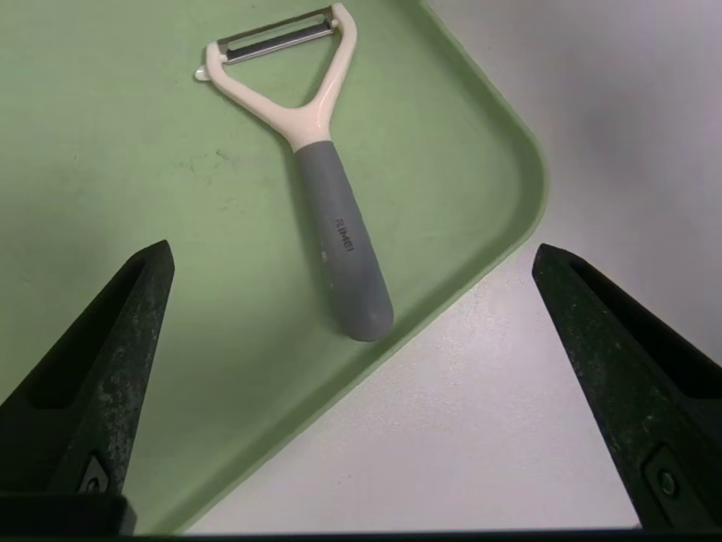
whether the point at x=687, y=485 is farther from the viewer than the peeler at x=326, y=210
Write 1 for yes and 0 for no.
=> 0
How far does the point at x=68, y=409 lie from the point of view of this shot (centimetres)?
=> 6.8 centimetres.
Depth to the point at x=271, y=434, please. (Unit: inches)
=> 8.3 inches.
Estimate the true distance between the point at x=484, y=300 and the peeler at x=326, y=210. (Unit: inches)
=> 3.3 inches.
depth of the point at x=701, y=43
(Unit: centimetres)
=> 24.0 centimetres.
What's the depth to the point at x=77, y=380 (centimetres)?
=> 7.5 centimetres.
